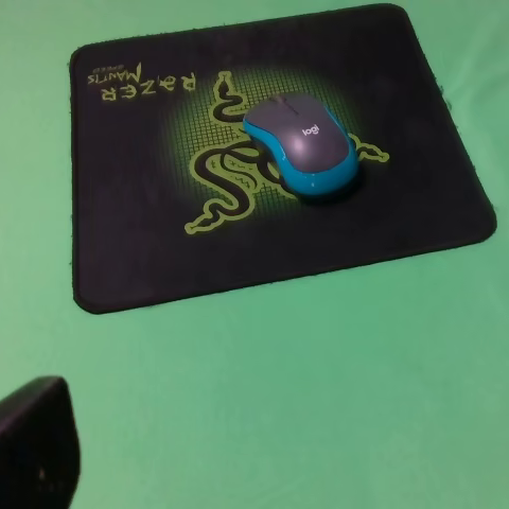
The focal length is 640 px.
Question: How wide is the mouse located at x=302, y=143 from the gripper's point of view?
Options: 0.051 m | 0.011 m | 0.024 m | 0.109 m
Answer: 0.051 m

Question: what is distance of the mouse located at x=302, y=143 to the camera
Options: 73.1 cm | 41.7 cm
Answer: 41.7 cm

